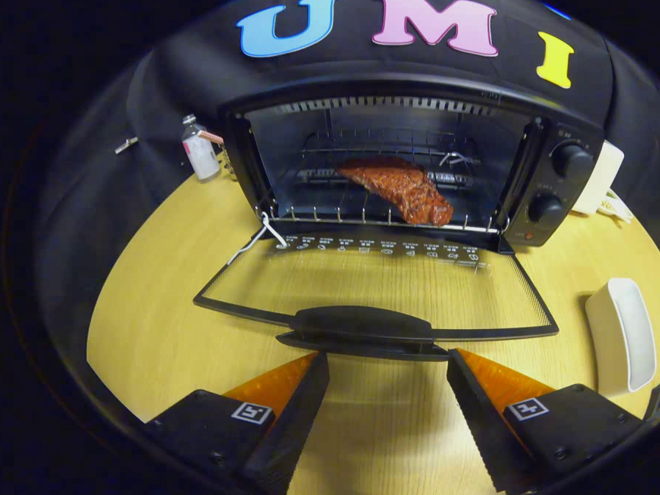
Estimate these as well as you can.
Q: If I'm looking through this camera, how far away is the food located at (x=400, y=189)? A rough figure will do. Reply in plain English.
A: Its depth is about 8 inches.
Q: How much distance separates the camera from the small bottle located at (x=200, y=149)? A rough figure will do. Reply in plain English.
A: Close to 16 inches.
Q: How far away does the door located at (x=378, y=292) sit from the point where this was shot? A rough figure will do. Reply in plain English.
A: About 9 inches from the camera.
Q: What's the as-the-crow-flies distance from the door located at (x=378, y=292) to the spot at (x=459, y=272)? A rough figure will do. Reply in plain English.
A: They're about 3 inches apart.
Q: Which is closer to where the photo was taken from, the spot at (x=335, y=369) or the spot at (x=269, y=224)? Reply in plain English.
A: It looks like the spot at (x=335, y=369) is nearer.
